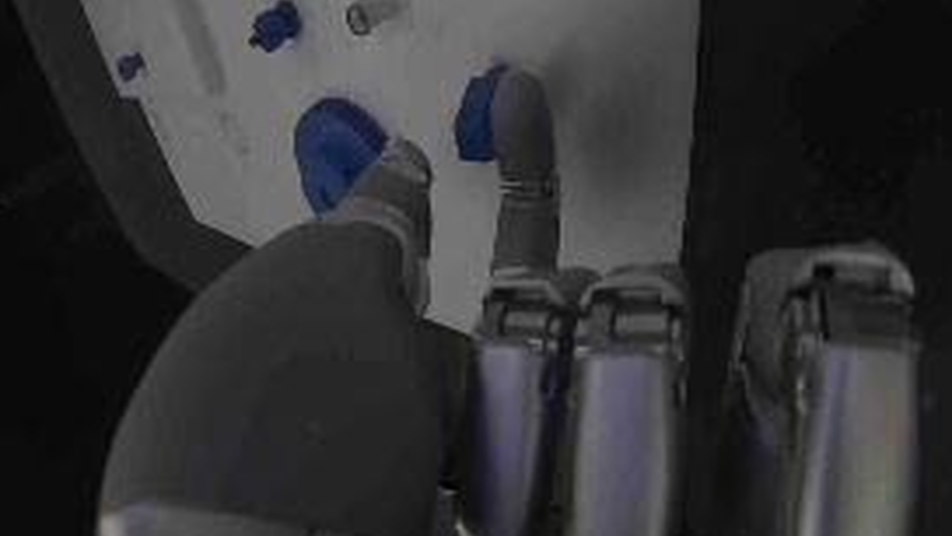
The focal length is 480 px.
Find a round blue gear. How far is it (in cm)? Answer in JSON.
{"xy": [334, 141], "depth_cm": 20.4}
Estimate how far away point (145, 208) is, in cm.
51.3
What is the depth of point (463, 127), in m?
0.140
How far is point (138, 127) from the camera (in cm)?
39.0
